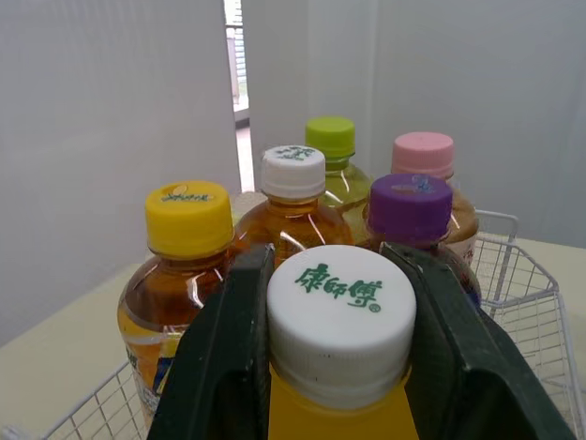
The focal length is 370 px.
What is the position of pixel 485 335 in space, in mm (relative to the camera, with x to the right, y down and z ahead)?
(33, 20, 62)

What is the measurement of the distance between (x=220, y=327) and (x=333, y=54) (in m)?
0.873

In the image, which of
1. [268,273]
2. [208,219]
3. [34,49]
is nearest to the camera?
[268,273]

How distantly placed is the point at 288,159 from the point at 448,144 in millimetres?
87

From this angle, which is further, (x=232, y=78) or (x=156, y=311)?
(x=232, y=78)

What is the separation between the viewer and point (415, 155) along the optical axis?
0.613ft

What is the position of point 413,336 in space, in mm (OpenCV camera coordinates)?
(25, 24, 76)

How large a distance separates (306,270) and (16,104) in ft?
2.012

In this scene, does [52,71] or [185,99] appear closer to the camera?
[52,71]

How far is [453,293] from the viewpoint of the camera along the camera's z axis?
0.237ft

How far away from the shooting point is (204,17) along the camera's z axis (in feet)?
2.528

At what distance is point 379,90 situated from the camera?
0.849 m

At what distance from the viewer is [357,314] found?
7.0 centimetres

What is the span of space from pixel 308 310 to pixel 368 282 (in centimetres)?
1.5

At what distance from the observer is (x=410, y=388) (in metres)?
0.078

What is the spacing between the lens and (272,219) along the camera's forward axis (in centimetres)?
18.1

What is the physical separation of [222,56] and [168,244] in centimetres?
81.0

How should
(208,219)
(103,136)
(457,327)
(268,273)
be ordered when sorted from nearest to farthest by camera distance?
(457,327), (268,273), (208,219), (103,136)

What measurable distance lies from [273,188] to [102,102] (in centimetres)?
58.2

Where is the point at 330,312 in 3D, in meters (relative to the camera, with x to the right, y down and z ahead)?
(0.007, 0.018, 0.071)

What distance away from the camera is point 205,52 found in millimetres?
793

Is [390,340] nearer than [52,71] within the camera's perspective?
Yes

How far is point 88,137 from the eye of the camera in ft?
2.026
